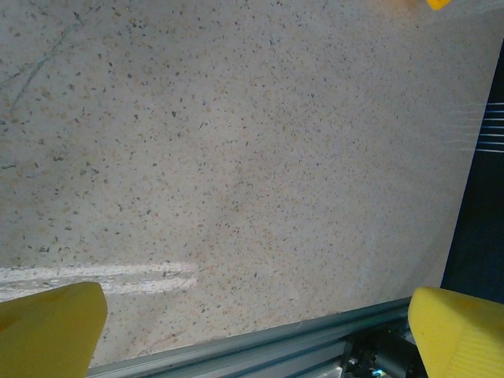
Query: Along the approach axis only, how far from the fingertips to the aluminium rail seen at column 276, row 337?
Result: 0.169 metres along the approach axis.
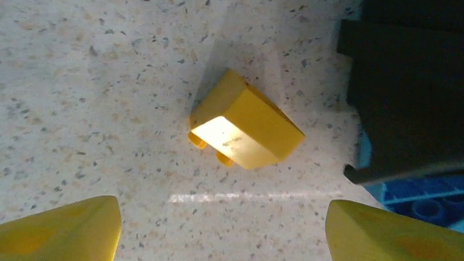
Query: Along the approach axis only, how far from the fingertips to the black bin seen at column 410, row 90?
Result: 0.022 metres along the approach axis.
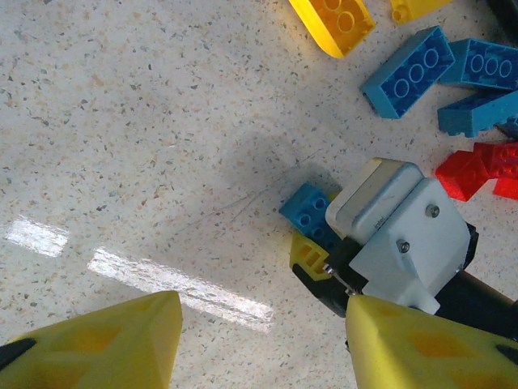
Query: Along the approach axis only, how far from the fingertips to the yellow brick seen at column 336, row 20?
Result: 0.161 metres along the approach axis.
